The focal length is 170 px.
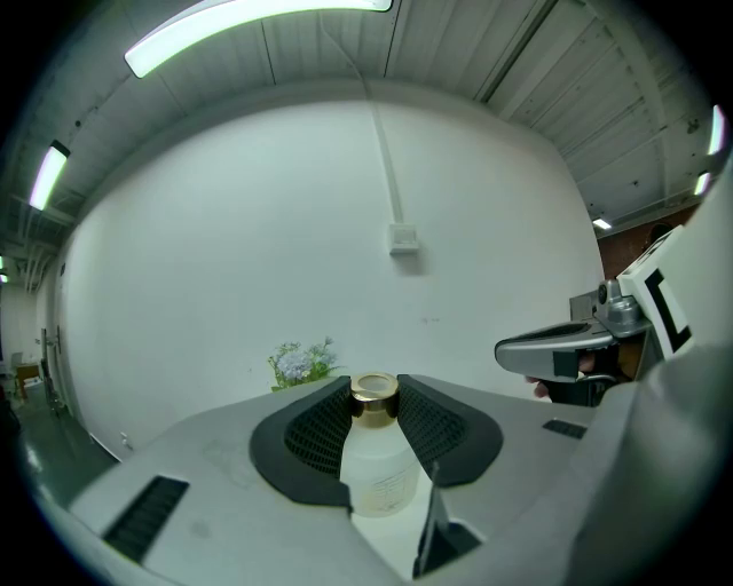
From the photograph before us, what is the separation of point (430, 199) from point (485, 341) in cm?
54.6

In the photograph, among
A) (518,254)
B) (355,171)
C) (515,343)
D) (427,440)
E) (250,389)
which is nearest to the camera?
(427,440)

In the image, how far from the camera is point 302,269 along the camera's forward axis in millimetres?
490

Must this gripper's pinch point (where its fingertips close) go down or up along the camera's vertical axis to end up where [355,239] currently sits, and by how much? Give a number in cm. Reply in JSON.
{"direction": "up", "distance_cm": 21.5}

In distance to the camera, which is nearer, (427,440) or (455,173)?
(427,440)

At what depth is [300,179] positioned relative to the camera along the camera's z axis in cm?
52.1

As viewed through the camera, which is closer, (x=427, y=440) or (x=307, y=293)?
(x=427, y=440)

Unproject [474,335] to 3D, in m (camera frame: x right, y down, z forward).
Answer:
(0.361, 0.149, 0.529)

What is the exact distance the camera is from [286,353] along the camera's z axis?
316 mm

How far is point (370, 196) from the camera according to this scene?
540 millimetres

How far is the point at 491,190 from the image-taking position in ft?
2.024

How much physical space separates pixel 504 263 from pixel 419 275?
384mm

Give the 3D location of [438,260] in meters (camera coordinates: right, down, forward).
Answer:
(0.228, -0.106, 0.543)

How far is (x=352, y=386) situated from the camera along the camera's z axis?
0.339 ft

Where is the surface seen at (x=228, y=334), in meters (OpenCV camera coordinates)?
(-0.434, 0.132, 0.441)

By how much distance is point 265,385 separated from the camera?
0.438m

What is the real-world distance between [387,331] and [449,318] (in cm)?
20.9

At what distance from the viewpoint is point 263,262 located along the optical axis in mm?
478

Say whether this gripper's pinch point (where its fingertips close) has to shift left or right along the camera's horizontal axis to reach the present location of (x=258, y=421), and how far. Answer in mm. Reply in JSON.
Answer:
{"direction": "left", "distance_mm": 48}

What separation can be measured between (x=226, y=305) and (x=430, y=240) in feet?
2.263

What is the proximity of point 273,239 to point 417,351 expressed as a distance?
566mm

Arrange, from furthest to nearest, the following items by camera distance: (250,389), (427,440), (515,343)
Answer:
1. (250,389)
2. (515,343)
3. (427,440)

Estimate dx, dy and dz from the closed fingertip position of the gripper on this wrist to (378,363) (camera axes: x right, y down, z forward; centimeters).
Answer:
(2.0, 15.5, 37.4)

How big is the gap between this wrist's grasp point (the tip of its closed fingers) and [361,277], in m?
0.410

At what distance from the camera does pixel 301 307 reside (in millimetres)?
477

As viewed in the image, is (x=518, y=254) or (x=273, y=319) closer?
(x=273, y=319)

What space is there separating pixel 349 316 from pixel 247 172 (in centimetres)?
67.0
